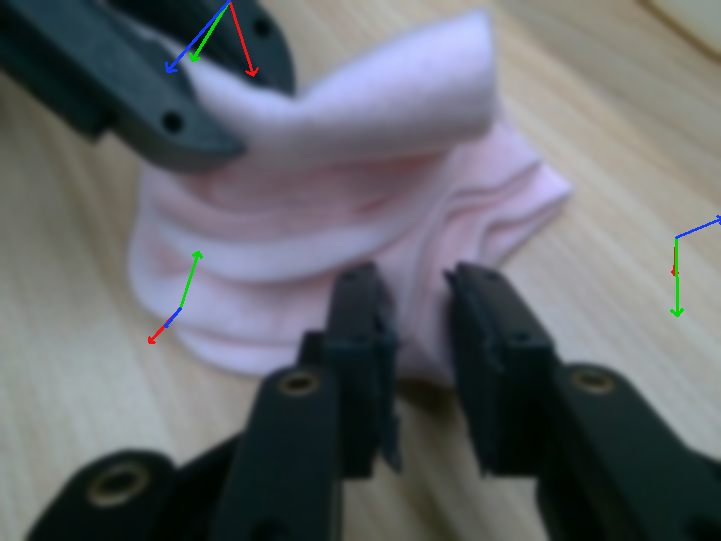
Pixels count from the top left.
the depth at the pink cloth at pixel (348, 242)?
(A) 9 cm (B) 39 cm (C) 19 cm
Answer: (A) 9 cm
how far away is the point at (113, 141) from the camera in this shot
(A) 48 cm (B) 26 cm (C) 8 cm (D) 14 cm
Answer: (D) 14 cm
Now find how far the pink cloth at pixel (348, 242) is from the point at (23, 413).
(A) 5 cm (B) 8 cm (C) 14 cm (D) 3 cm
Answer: (B) 8 cm
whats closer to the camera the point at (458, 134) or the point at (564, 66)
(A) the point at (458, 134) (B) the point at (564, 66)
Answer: (A) the point at (458, 134)
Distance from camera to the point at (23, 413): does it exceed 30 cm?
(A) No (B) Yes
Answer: (A) No
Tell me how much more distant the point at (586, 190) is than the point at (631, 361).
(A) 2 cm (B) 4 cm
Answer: (A) 2 cm
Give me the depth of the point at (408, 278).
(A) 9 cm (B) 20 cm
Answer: (A) 9 cm
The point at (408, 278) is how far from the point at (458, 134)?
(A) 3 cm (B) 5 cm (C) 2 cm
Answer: (A) 3 cm
